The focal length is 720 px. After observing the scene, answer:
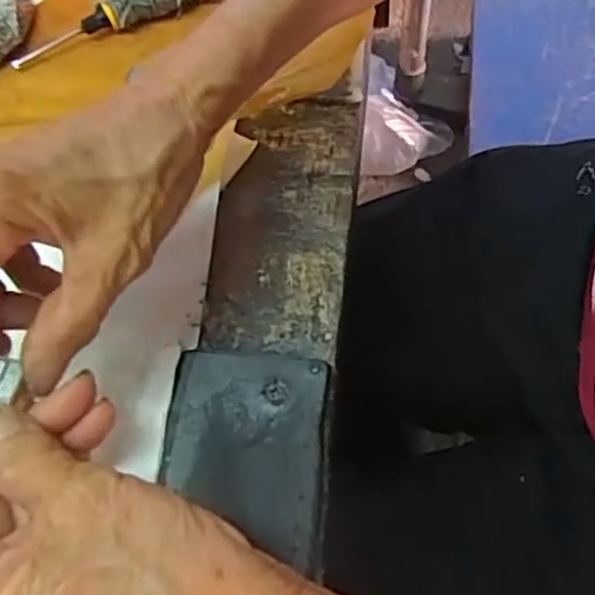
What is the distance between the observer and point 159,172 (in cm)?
23.4

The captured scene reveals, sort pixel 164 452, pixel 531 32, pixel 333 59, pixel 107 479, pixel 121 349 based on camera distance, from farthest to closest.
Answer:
pixel 531 32, pixel 333 59, pixel 121 349, pixel 164 452, pixel 107 479

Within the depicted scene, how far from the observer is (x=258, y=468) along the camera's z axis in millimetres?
270

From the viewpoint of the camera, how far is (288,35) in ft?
0.863

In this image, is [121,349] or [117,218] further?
[121,349]

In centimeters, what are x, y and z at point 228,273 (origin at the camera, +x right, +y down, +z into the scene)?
(-2.9, -1.2, 31.9)

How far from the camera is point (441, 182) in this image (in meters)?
0.481

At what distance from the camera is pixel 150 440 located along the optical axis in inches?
11.08

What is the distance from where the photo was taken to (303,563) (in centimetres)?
25.3

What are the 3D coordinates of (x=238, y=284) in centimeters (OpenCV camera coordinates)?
(-2.5, -0.7, 31.7)

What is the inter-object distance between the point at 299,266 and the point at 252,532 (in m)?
0.111

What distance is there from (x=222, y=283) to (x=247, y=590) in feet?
0.463

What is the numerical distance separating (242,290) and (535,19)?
0.996 m

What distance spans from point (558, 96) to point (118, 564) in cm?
102.5

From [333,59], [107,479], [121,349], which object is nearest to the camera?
[107,479]

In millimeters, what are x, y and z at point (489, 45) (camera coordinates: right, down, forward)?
(300, -394, 1072)

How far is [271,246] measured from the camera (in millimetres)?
324

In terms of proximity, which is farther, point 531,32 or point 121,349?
point 531,32

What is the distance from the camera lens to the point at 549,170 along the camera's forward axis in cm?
44.1

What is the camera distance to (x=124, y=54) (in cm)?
38.7

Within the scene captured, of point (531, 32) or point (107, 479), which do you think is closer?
point (107, 479)

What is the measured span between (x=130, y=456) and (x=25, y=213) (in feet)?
0.353

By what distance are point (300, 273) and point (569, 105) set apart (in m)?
0.879
